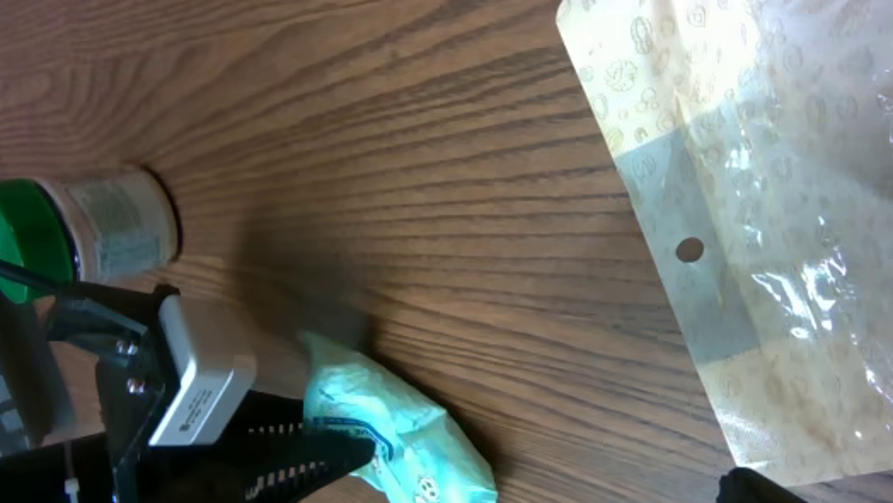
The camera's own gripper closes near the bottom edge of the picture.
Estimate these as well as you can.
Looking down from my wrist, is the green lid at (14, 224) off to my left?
Yes.
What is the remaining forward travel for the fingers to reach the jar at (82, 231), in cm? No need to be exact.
21 cm.
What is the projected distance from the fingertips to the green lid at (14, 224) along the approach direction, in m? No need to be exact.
0.19 m.
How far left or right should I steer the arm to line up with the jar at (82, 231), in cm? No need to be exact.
Left 22 cm.
